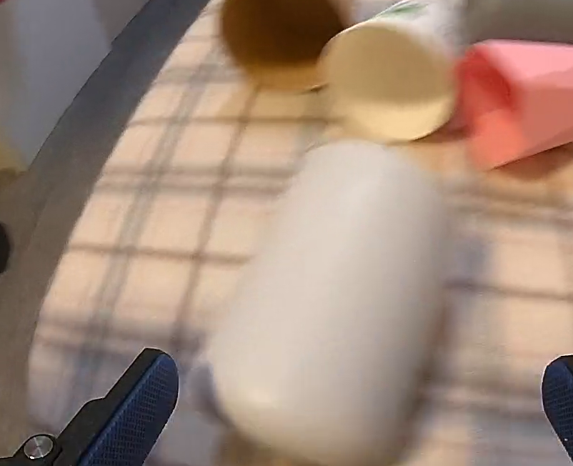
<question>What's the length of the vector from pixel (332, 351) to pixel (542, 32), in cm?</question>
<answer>23.3</answer>
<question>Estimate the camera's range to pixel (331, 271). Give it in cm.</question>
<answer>13.0</answer>
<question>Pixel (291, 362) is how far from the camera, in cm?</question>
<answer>11.8</answer>
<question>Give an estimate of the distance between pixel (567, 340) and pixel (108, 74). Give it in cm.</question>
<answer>152.9</answer>
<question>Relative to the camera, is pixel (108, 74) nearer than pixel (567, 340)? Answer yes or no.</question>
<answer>no</answer>
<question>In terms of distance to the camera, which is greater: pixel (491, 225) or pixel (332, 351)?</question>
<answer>pixel (491, 225)</answer>
